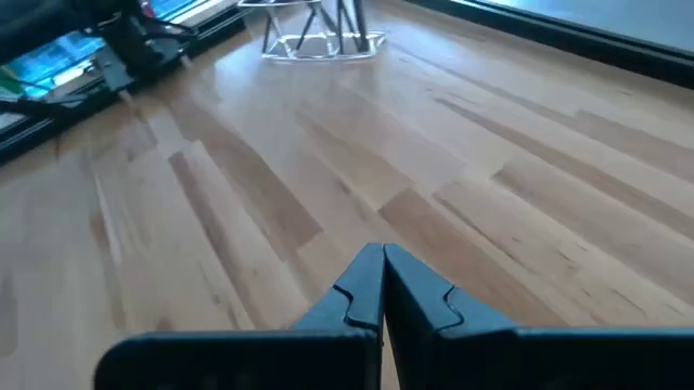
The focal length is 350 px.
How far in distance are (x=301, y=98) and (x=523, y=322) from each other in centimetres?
33.9

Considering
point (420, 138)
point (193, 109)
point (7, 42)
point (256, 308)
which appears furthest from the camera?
point (7, 42)

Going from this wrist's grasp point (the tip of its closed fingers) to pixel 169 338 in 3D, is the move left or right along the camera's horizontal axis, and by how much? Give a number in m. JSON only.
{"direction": "left", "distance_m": 0.029}

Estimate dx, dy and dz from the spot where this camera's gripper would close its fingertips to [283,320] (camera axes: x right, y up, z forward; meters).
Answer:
(-0.063, -0.075, 0.157)

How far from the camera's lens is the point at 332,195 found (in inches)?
12.94

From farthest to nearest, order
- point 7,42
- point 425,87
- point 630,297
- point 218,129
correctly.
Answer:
point 7,42, point 218,129, point 425,87, point 630,297

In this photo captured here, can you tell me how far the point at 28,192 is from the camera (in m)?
0.450

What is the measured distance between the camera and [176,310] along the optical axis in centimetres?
29.2

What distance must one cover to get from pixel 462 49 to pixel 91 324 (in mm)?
474

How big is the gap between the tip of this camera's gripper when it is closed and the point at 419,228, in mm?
183

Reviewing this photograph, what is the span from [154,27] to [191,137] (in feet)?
0.822

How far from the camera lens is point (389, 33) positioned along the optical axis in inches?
18.96

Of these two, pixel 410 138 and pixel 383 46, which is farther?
pixel 383 46

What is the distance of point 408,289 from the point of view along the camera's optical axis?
0.075m

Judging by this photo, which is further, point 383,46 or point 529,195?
point 383,46

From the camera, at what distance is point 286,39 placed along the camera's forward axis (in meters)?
0.528

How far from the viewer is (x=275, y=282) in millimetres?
287

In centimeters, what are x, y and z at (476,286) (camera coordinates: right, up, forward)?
(8.7, -6.4, 24.9)

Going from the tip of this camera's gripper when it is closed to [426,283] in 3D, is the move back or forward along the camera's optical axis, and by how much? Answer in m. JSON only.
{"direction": "back", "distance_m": 0.032}

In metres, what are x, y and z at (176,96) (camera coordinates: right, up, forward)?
(-0.260, 0.146, 0.514)

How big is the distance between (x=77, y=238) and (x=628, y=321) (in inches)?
19.40

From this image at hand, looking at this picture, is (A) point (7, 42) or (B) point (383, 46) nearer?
(B) point (383, 46)

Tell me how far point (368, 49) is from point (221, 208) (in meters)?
0.278

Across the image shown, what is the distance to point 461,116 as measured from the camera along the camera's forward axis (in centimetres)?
35.4

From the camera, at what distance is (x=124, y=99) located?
0.540m

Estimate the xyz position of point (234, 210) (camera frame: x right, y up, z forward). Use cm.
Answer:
(-11.7, -1.4, 34.5)

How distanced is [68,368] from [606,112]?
1.670 ft
